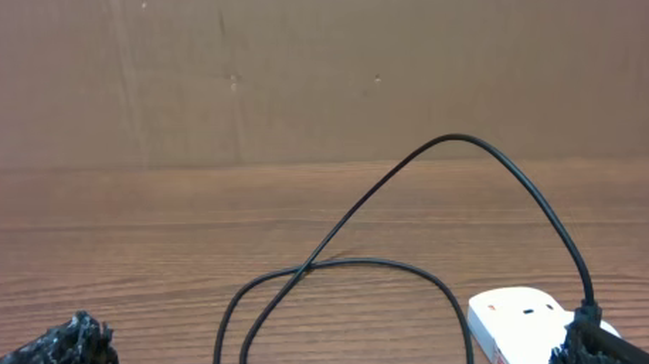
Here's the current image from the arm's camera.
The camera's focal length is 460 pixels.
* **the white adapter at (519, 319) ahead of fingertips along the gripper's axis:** 176 mm
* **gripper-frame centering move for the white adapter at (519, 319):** Right: 123 mm, down: 152 mm
